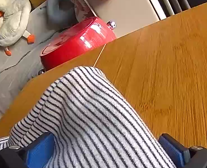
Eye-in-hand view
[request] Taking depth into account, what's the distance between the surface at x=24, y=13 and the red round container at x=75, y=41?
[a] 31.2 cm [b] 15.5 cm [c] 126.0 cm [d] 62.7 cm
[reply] c
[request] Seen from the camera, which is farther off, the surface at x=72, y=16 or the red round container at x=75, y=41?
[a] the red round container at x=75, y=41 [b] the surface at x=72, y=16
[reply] b
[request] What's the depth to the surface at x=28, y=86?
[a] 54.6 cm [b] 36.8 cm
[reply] a
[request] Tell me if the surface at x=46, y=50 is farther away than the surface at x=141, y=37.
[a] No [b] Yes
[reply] b
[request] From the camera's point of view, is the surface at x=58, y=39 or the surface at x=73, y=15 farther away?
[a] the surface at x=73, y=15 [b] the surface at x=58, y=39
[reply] a
